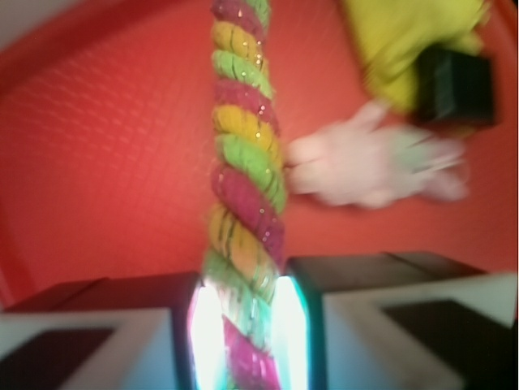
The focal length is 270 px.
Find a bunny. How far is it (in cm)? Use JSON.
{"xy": [365, 167], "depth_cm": 12.5}
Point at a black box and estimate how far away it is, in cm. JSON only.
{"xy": [454, 84], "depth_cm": 13.3}
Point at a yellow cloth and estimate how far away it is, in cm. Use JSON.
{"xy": [401, 40], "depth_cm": 13.8}
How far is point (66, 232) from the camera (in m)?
0.15
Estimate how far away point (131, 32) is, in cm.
15.4
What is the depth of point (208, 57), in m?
0.15
